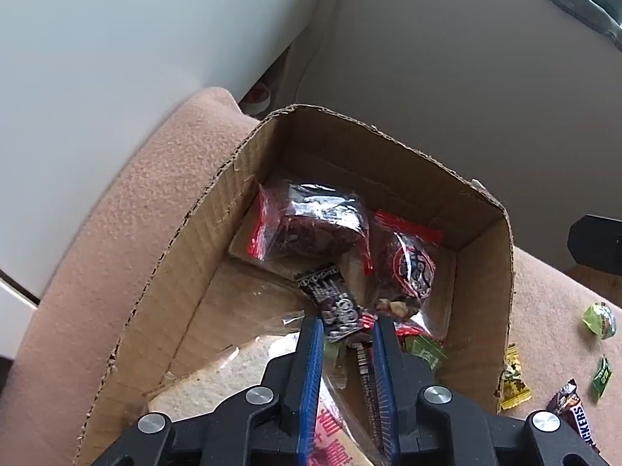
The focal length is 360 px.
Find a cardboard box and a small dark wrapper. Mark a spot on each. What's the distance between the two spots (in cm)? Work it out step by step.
Cardboard box: at (204, 301), depth ≈ 19.1 cm
Small dark wrapper: at (326, 289), depth ≈ 20.3 cm
Offset across the image ≈ 7.0 cm
Depth offset = 20.3 - 19.1 = 1.2 cm
Distance = √(offset across the image² + depth offset²) = √(7.0² + 1.2²) = 7.1 cm
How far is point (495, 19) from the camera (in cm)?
47.4
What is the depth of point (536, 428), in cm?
6.1
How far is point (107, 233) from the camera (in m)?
0.19
